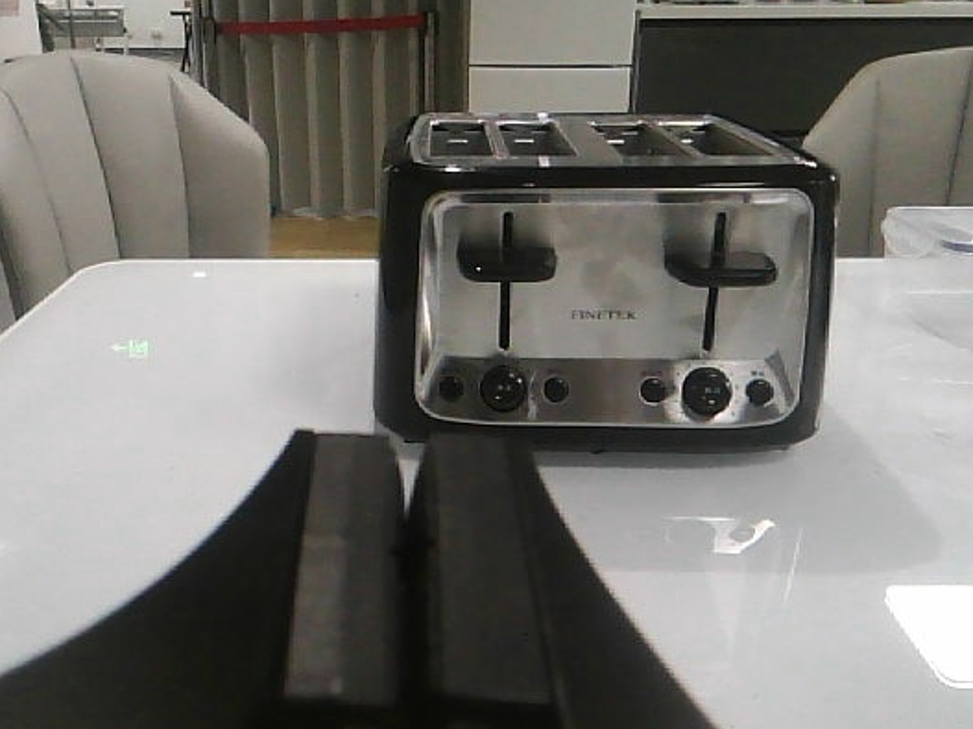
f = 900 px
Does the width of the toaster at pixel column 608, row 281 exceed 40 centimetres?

No

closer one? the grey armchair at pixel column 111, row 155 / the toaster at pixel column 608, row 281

The toaster

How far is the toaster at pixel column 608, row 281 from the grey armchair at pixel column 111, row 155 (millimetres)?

1213 millimetres

